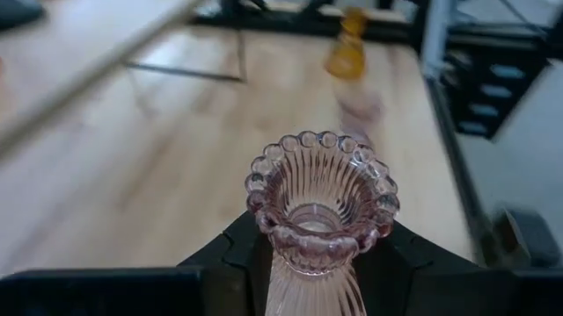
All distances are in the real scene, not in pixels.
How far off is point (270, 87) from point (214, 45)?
170 millimetres

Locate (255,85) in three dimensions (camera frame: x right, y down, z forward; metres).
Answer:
(-0.042, -0.112, 0.425)

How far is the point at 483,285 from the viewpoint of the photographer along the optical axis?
4.1 cm

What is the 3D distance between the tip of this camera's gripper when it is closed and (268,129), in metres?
0.26

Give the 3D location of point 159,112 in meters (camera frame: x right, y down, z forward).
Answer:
(-0.164, -0.063, 0.374)

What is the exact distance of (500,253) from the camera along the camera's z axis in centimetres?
21.0

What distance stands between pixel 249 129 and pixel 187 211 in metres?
0.13

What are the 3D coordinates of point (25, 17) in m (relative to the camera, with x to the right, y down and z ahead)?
(-0.183, -0.101, 0.199)

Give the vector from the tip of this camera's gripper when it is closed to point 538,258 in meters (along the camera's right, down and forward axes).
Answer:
(0.159, 0.046, 0.078)

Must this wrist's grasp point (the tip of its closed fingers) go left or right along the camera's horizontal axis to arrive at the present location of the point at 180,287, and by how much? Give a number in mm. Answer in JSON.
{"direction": "left", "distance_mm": 23}

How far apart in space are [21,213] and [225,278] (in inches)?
12.56

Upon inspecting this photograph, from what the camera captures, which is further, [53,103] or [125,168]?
[53,103]

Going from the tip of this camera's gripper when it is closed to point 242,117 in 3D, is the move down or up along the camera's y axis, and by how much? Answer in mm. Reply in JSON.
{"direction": "up", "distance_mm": 76}

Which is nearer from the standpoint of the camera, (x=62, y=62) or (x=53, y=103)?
(x=53, y=103)

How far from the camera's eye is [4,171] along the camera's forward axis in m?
0.30

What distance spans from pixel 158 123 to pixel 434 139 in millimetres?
345

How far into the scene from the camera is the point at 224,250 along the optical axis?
0.215ft

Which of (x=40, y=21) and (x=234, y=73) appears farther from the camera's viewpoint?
(x=234, y=73)

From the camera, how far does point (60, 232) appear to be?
0.821ft

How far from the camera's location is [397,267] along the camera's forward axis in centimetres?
6.6

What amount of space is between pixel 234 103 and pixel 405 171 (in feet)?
0.78

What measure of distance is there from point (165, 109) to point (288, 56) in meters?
0.23

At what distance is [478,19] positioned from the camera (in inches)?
22.67

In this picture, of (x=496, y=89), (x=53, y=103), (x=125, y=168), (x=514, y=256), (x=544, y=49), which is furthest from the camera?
(x=496, y=89)

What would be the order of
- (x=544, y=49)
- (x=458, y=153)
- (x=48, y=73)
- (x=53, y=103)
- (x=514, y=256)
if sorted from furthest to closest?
1. (x=544, y=49)
2. (x=48, y=73)
3. (x=53, y=103)
4. (x=458, y=153)
5. (x=514, y=256)

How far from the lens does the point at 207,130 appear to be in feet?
1.15

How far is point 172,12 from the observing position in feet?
1.99
